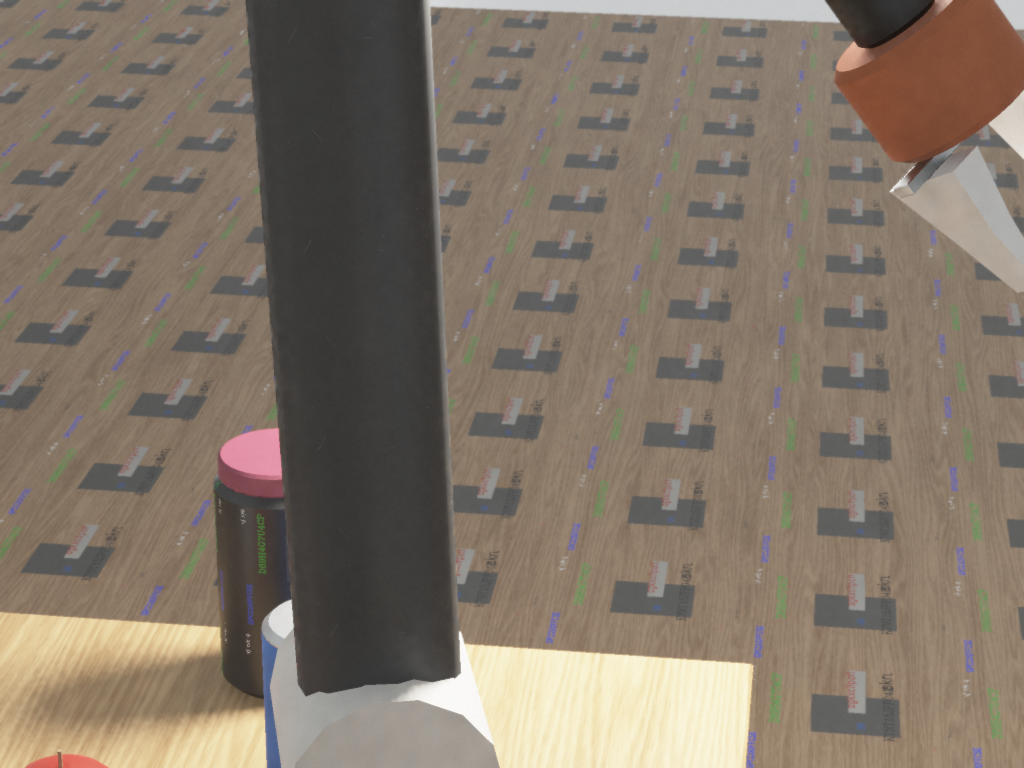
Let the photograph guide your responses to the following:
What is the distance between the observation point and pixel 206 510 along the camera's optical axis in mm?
3361

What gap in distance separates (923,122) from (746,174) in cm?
362.4

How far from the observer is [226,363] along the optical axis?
12.605 feet

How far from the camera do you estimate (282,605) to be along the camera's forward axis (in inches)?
54.37

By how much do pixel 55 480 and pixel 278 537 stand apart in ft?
6.675

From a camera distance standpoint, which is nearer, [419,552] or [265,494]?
[419,552]

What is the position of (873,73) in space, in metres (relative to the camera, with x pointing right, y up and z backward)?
(0.164, 0.141, -1.121)

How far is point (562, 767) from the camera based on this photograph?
1455 mm

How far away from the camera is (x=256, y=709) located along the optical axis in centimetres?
151.4

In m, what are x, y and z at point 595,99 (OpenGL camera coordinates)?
(0.175, 0.598, -5.186)

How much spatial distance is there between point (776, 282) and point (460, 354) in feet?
2.049

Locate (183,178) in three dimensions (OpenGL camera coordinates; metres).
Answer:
(-0.623, 0.390, -4.682)

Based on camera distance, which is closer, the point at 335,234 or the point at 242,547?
the point at 335,234

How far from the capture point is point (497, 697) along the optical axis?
1530 millimetres

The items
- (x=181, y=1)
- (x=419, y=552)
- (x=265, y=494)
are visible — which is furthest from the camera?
(x=181, y=1)

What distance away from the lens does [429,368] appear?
3.676ft

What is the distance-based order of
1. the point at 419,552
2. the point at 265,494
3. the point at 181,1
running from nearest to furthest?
the point at 419,552
the point at 265,494
the point at 181,1

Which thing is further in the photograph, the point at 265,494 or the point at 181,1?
the point at 181,1

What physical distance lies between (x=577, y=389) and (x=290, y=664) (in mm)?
2539

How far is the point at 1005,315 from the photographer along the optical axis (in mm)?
4053

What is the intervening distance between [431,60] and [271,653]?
406 mm

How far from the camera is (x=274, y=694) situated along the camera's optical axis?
124.6 centimetres

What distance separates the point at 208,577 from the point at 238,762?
5.702 feet
